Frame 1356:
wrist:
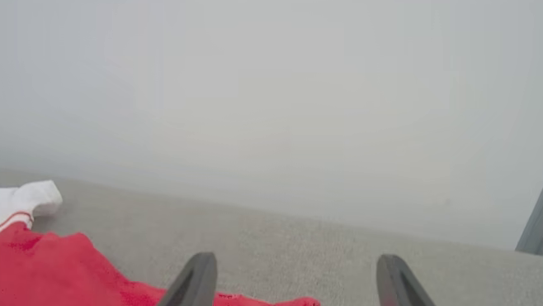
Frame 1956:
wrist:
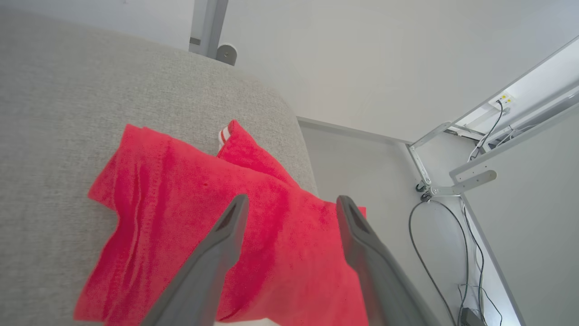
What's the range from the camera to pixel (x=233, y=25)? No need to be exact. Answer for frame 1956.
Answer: 465 millimeters
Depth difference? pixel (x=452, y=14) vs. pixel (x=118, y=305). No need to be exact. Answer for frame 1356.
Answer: 141 millimeters
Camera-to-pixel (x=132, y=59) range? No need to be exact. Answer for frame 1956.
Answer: 248 millimeters
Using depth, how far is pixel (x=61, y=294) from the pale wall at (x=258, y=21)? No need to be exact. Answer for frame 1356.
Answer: 337 millimeters
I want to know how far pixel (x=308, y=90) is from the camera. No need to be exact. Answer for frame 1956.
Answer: 671 millimeters
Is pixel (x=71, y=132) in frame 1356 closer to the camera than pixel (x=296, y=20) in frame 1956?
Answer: nope
